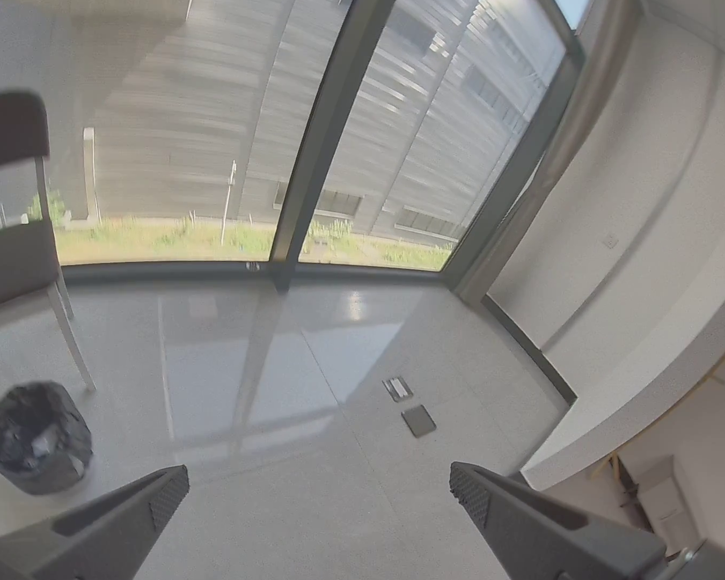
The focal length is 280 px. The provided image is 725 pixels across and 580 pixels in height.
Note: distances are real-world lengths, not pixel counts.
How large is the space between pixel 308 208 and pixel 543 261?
1.811 metres

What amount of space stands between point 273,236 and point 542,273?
6.351ft

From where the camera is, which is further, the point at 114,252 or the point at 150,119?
the point at 114,252

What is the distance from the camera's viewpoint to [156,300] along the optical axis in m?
0.953

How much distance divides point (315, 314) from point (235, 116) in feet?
3.000

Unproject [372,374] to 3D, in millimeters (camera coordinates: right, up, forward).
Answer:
(47, -361, 1169)

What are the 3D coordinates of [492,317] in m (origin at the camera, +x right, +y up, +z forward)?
(1.091, -0.208, 2.251)

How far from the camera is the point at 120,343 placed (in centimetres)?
73.5

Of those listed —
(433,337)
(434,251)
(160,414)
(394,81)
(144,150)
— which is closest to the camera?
(160,414)

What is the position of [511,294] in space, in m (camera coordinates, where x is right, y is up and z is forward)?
(1.213, -0.009, 2.173)

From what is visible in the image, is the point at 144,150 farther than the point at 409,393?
No

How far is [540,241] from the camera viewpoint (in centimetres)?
198.7

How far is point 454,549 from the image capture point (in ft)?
2.218

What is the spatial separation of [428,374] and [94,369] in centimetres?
141.1

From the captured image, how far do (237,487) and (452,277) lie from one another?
6.941 feet

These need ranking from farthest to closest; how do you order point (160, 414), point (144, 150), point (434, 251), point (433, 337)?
1. point (434, 251)
2. point (433, 337)
3. point (144, 150)
4. point (160, 414)

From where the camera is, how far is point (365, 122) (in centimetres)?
118.1

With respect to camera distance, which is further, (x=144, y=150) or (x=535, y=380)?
(x=535, y=380)

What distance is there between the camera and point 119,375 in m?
0.654

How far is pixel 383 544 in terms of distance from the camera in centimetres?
61.9

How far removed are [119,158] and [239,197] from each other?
0.511 m

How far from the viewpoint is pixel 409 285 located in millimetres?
2000

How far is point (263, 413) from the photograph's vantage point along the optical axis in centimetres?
80.7
